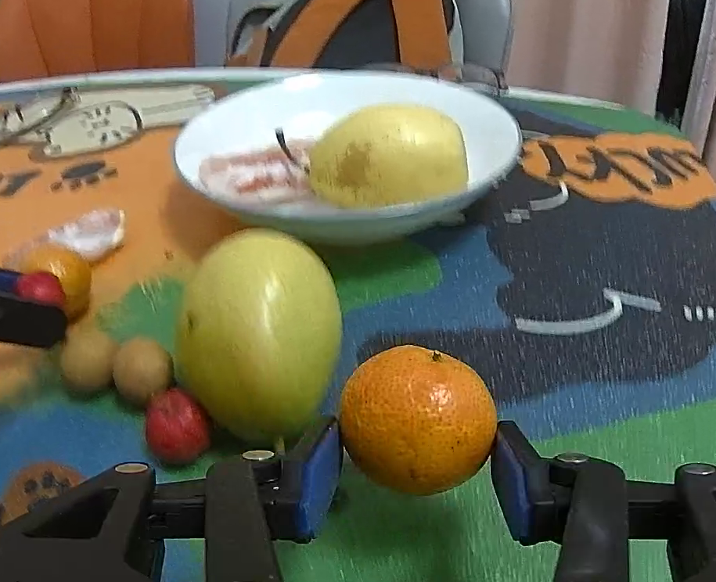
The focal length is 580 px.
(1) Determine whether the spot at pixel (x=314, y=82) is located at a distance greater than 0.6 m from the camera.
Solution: no
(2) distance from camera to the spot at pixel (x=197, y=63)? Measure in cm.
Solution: Around 112.3 cm.
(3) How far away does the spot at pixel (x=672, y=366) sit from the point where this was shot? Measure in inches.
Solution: It's about 9.0 in away.
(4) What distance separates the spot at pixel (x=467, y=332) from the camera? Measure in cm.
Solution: 25.2 cm.
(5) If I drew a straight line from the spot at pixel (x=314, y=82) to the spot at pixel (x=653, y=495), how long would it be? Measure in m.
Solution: The distance is about 0.382 m.
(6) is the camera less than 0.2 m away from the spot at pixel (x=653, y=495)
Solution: yes
